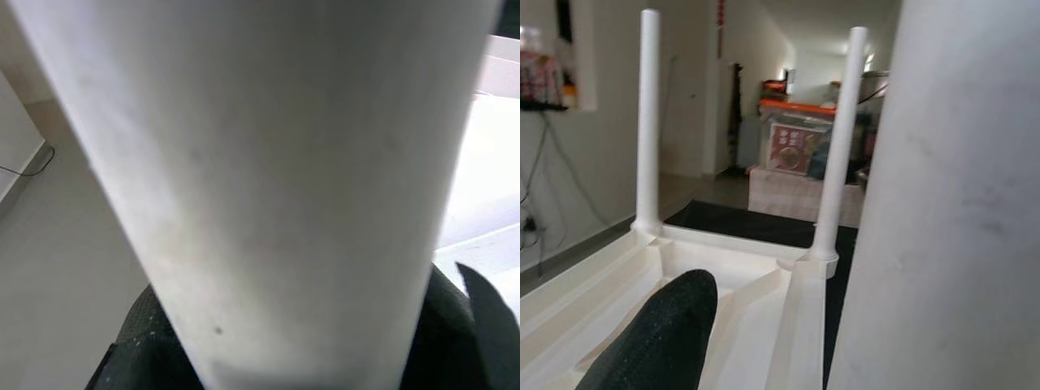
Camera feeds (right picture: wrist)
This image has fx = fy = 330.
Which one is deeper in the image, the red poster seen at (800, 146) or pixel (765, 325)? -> the red poster seen at (800, 146)
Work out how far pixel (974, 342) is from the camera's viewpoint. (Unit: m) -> 0.086 m
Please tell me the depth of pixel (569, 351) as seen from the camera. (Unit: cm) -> 33.7 cm
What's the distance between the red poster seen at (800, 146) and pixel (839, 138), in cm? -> 85.3 cm
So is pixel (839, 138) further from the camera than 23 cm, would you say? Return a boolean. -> true
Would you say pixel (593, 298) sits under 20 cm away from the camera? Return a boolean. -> false
